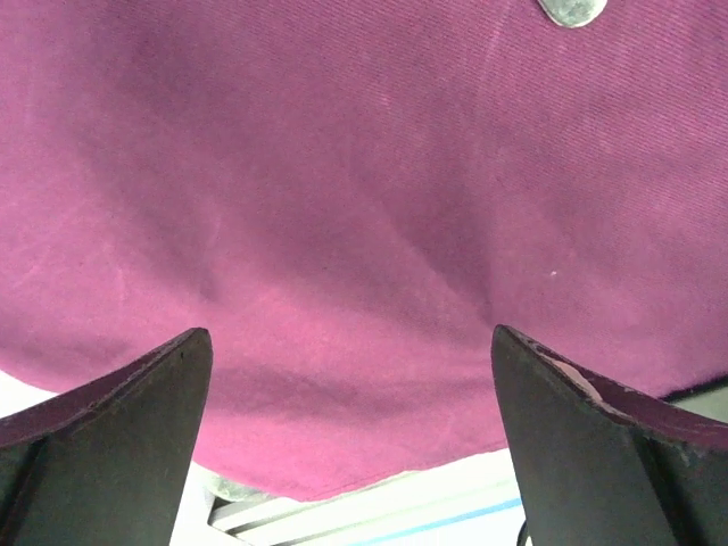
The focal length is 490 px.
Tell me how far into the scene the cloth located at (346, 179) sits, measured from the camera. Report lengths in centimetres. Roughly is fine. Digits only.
13
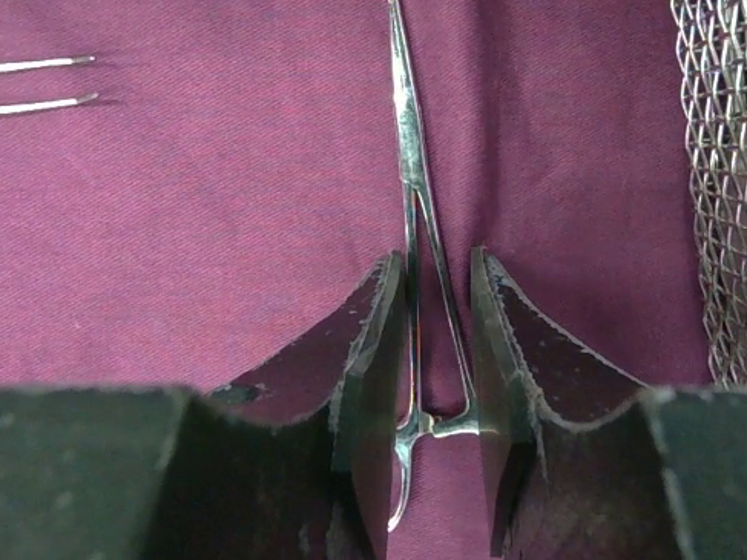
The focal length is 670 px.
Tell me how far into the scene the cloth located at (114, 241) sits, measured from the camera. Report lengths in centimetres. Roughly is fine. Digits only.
15
